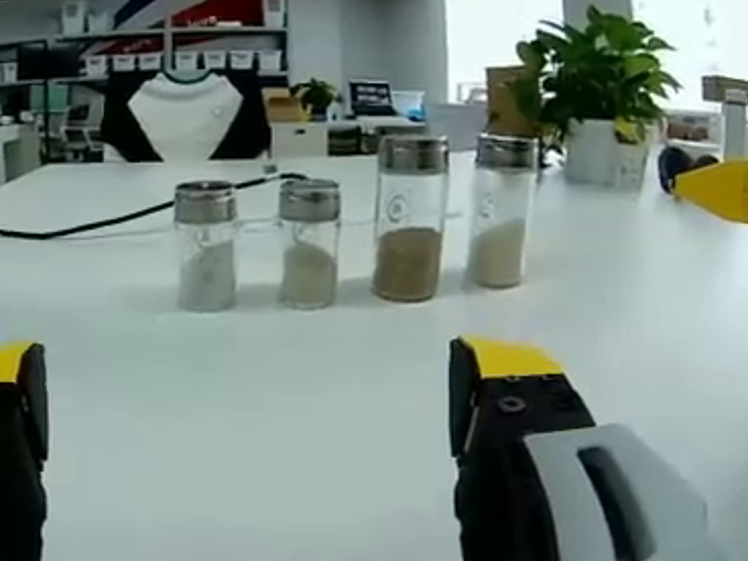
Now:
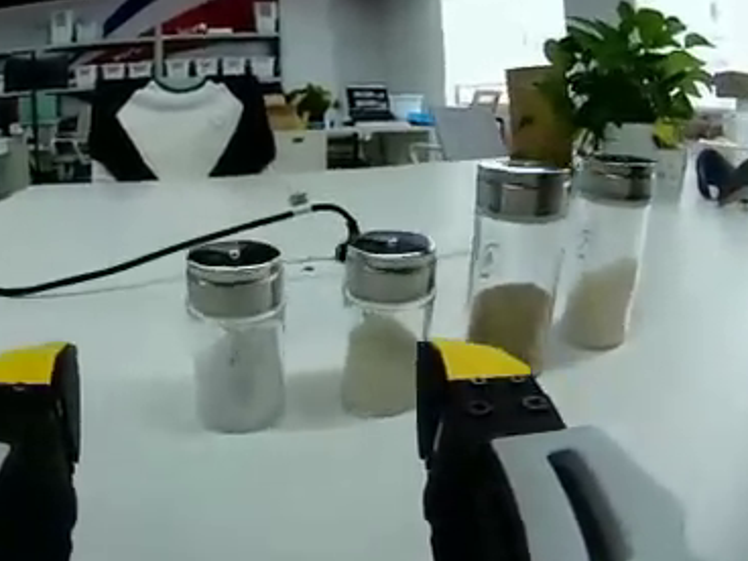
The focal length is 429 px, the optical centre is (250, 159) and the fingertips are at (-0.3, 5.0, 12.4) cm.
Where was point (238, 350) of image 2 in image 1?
[205, 254]
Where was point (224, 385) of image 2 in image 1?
[195, 276]
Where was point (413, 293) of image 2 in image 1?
[326, 218]
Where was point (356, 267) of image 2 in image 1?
[285, 197]
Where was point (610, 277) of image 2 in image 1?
[506, 231]
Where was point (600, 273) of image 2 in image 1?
[499, 227]
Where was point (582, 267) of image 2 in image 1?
[486, 223]
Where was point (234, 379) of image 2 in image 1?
[201, 271]
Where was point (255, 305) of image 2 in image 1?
[218, 217]
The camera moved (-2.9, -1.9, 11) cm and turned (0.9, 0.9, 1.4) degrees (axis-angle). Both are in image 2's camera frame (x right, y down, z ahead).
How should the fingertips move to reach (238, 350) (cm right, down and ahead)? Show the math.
Match in image 1: (205, 254)
Lens distortion: too large to triangulate
Estimated depth ~ 17.9 cm
Right of the camera ~ -0.5 cm
Down from the camera ~ 8.6 cm
Offset = (right, down, depth) - fingertips = (-0.5, 8.6, 17.9) - (-0.3, 5.0, 12.4) = (-0.2, 3.6, 5.5) cm
Would closing now pinch that exact spot? no
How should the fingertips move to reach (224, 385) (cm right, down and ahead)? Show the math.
Match in image 1: (195, 276)
Lens distortion: too large to triangulate
Estimated depth ~ 18.2 cm
Right of the camera ~ -1.2 cm
Down from the camera ~ 10.6 cm
Offset = (right, down, depth) - fingertips = (-1.2, 10.6, 18.2) - (-0.3, 5.0, 12.4) = (-0.9, 5.6, 5.8) cm
Would closing now pinch that exact spot? no
